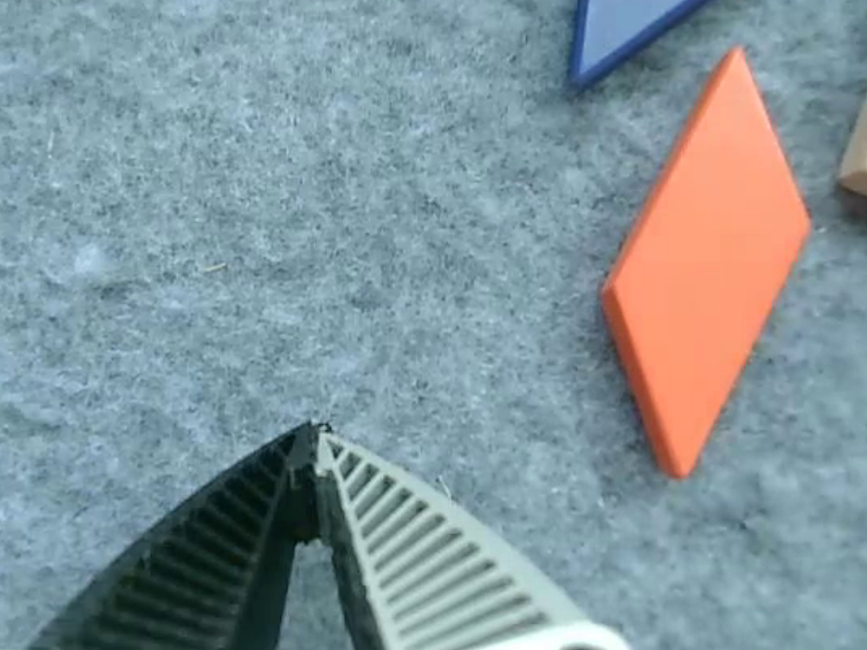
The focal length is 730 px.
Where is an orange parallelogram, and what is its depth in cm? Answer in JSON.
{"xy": [710, 249], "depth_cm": 12.4}
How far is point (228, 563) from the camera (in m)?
0.10
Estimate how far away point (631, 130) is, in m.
0.14
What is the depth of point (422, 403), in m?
0.13
